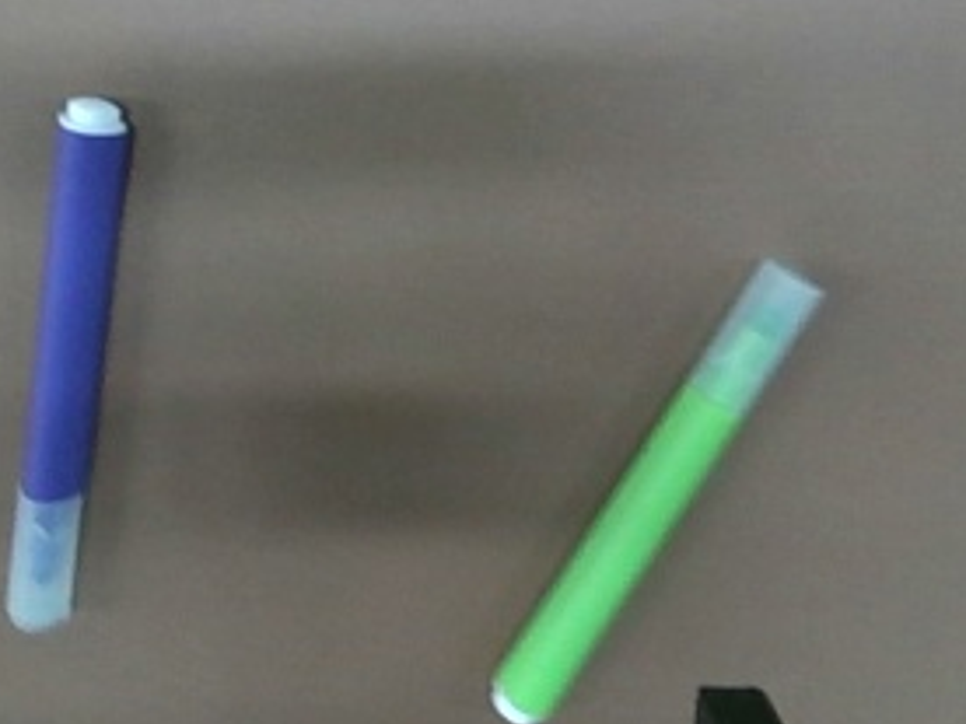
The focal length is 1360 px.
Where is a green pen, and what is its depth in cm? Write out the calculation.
Pixel: (677, 456)
Opposite edges: (507, 719), (796, 273)
Size in pixels = √((796 - 507)² + (719 - 273)²) = 531 px
Actual size ≈ 13.1 cm
Depth = focal length × actual size / size in pixels = 1360 × 13.1 / 531 = 33.6 cm
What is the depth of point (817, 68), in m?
0.303
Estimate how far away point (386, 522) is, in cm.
33.4
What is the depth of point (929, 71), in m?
0.302
